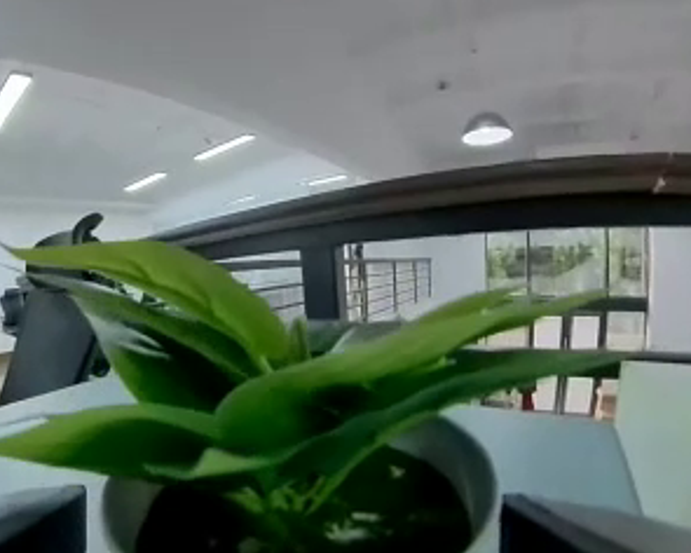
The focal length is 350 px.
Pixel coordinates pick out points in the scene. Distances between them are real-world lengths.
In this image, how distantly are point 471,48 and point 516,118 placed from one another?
6.277 ft

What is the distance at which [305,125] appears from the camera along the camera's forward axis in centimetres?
347.6

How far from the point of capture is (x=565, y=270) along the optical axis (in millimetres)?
6388

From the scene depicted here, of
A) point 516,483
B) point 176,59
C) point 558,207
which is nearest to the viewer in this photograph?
point 516,483

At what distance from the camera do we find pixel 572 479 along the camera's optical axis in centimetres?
21.3

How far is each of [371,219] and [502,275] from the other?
7321 mm

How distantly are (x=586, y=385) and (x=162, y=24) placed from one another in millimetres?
8350

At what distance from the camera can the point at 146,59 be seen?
185.5cm

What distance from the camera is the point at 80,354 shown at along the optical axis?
1.762 ft

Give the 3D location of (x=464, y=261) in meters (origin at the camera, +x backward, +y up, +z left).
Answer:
(-7.333, 0.337, -2.462)

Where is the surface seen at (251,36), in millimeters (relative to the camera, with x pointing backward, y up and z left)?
(-2638, 2021, 700)

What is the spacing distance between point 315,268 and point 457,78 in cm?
512.6

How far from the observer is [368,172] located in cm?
487.8

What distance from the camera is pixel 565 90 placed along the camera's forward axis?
4.603 meters

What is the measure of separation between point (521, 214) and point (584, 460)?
274mm

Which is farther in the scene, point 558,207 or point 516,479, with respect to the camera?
point 558,207

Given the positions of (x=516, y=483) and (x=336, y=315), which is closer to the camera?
(x=516, y=483)

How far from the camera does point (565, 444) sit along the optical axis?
0.858 feet

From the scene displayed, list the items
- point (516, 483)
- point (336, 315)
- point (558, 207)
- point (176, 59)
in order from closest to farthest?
point (516, 483) < point (558, 207) < point (336, 315) < point (176, 59)

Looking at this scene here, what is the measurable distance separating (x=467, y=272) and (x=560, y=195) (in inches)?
287.31

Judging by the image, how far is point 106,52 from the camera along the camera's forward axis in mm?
1613

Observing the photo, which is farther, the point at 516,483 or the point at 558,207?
the point at 558,207

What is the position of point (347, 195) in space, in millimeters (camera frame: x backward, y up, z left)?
(-490, 111, -4)
